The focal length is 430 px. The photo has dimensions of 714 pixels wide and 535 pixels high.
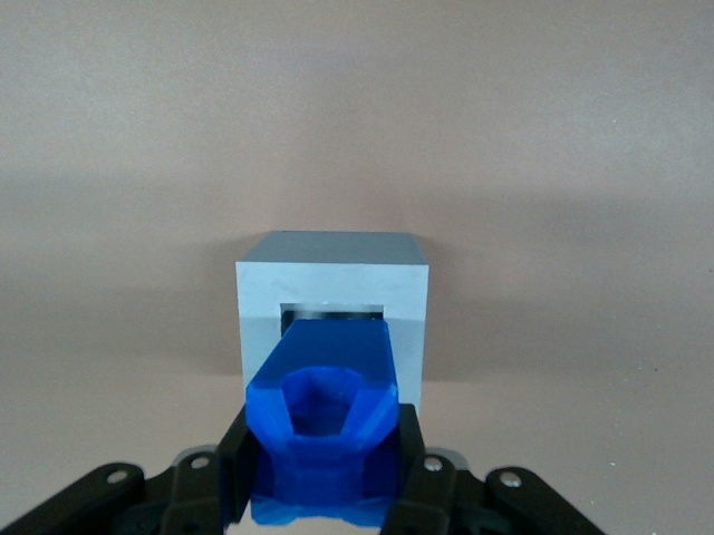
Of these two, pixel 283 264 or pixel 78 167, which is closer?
pixel 283 264

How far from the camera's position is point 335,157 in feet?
0.860

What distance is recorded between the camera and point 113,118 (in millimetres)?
256

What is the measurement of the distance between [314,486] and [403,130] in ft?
0.663

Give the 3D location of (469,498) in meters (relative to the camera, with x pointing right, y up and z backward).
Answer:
(0.025, -0.054, -0.099)

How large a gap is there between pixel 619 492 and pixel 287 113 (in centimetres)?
36.9

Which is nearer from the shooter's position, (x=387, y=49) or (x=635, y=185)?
(x=387, y=49)

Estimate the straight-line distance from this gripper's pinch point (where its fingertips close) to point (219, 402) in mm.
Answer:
184

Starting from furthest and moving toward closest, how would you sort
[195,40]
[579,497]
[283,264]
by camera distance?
1. [579,497]
2. [195,40]
3. [283,264]

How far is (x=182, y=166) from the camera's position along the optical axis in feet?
0.863

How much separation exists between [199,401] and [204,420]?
1.6cm

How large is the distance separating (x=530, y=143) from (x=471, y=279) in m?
0.092

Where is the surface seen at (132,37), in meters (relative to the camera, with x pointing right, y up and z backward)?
(-0.132, 0.132, -0.244)

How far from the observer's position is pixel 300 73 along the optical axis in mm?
249

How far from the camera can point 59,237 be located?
0.901 ft

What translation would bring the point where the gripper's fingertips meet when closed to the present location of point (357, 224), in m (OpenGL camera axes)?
(0.007, 0.081, -0.118)

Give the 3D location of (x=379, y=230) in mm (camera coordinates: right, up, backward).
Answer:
(11, 24, -274)

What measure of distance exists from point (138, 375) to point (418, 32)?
0.289m

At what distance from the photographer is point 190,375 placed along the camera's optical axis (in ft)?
0.989

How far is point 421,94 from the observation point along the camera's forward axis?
25.3cm

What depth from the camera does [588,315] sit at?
291 mm

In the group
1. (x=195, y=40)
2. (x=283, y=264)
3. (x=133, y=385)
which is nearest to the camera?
(x=283, y=264)

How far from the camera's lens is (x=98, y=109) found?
254mm

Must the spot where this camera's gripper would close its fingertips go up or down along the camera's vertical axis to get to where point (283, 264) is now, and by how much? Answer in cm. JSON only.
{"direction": "up", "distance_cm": 5.5}

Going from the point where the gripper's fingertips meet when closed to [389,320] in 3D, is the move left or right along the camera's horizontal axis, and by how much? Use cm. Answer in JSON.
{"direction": "right", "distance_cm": 2.3}

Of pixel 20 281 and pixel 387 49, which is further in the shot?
pixel 20 281
